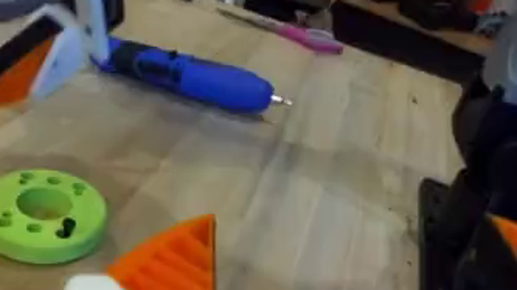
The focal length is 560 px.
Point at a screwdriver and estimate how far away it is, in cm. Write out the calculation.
Position in the image: (216, 84)
Endpoints: (189, 96), (200, 59)
Size in the image = sqrt((200 - 189)**2 + (96 - 59)**2) = 39 px
Actual size ~ 4.1 cm
Depth = focal length * actual size / size in the image = 560 * 4.1 / 39 = 58.9 cm
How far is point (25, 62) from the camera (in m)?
0.34
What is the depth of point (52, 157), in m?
0.48
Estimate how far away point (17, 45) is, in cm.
33.7
